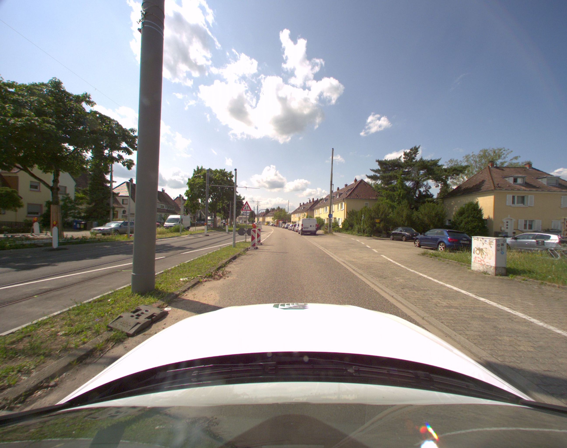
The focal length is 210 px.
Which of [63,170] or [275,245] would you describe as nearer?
[275,245]

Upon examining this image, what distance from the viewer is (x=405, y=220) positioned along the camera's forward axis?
27.6m

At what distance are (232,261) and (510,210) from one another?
34.4 metres

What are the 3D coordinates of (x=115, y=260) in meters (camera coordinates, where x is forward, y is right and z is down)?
(8.65, -7.01, 1.52)

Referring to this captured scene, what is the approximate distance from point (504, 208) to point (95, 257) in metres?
39.0

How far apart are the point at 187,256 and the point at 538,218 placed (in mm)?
39078

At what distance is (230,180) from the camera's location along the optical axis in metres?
43.3

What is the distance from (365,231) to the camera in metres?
27.8

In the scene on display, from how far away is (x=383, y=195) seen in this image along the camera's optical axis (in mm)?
34598

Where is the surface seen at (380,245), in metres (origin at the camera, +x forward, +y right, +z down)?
(15.32, 6.74, 1.61)

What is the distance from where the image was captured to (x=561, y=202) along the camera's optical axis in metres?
26.1

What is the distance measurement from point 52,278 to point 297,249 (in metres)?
9.95

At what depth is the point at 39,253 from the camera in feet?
32.9

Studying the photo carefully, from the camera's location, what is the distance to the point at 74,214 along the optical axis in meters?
28.3

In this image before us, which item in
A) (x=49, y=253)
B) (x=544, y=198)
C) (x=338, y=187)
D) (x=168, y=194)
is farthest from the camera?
(x=168, y=194)

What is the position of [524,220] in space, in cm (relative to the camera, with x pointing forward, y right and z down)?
(2595, 2899, -24)

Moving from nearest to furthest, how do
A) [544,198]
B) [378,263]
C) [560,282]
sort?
[560,282], [378,263], [544,198]

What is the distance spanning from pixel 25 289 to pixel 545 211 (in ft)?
142

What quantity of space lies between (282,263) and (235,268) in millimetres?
1794

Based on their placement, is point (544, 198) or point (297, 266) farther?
point (544, 198)

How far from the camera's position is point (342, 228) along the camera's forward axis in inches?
1388

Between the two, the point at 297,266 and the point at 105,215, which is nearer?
the point at 297,266

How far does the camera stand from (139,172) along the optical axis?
4.47m
